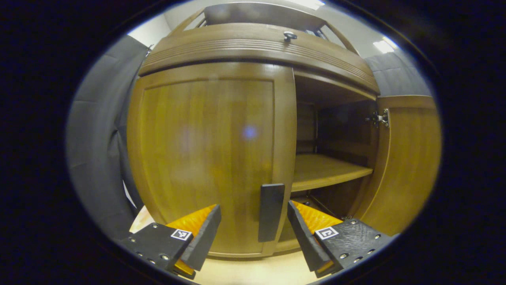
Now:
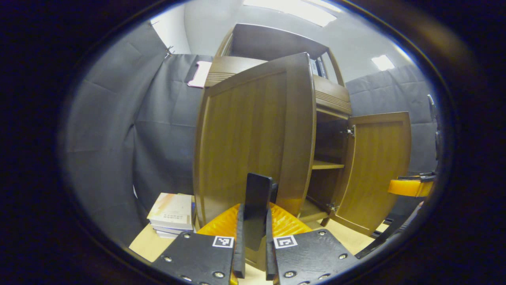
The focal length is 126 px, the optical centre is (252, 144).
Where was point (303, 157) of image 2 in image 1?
moved
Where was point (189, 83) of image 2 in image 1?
hidden
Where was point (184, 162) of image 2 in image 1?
hidden
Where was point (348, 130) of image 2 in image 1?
[379, 117]
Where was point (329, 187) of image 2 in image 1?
[348, 196]
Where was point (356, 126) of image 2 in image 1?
[390, 111]
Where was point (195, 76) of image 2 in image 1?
hidden
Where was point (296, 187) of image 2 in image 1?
moved
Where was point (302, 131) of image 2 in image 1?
moved
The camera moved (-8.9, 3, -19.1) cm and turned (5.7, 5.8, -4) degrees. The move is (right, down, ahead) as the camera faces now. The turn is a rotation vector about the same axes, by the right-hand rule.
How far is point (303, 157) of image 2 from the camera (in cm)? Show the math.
Same point in image 1: it moved, so can't triangulate
Depth by eye: about 13.0 cm
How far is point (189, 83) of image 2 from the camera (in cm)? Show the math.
Same point in image 1: hidden, so can't triangulate
Depth by eye: about 78.8 cm
